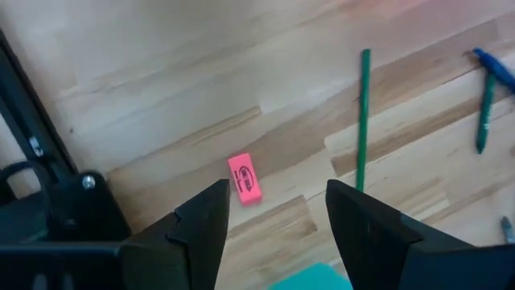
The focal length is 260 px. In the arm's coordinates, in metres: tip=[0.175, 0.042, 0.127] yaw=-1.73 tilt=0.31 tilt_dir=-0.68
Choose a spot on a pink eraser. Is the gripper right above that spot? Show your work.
Pink eraser: at (240, 162)
Where the gripper would land: (246, 155)
Gap right in the image ≈ -0.006 m
Gap up in the image ≈ -0.006 m
Image right, in the arm's axes = (cos(yaw), sin(yaw)) = (cos(-1.73), sin(-1.73)) = (-0.159, -0.987)
Image up, in the arm's axes = (-sin(yaw), cos(yaw)) = (0.987, -0.159)
Move = gap right × image right + gap up × image up = -0.006 × (-0.159, -0.987) + (-0.006) × (0.987, -0.159) = (-0.005, 0.007) m
Target = tip + move = (0.175, 0.042) + (-0.005, 0.007) = (0.170, 0.049) m
Distance to move = √((-0.005)² + 0.007²) = 0.009 m
Lined up (within 0.02 m)? 0.009 < 0.02, so yes
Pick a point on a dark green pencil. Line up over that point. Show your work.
Dark green pencil: at (484, 127)
Where the gripper would land: (246, 155)
Gap right in the image ≈ 0.266 m
Gap up in the image ≈ 0.027 m
Image right, in the arm's axes = (cos(yaw), sin(yaw)) = (cos(-1.73), sin(-1.73)) = (-0.159, -0.987)
Image up, in the arm's axes = (-sin(yaw), cos(yaw)) = (0.987, -0.159)
Move = gap right × image right + gap up × image up = 0.266 × (-0.159, -0.987) + 0.027 × (0.987, -0.159) = (-0.016, -0.267) m
Target = tip + move = (0.175, 0.042) + (-0.016, -0.267) = (0.159, -0.225) m
Distance to move = √((-0.016)² + (-0.267)²) = 0.267 m
Lined up before the move (within 0.02 m)? 0.267 ≥ 0.02, so no
